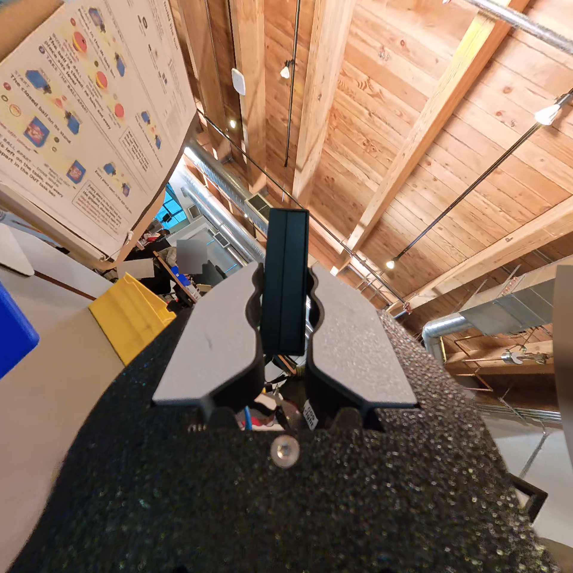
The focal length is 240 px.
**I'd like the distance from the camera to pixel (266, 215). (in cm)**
442.8 cm or so.

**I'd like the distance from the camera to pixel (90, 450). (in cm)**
5.3 cm or so.

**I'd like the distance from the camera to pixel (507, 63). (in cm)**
166.1 cm or so.

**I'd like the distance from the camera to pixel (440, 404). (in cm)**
6.1 cm or so.

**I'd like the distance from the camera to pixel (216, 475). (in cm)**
4.5 cm or so.

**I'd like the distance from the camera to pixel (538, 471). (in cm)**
242.7 cm or so.

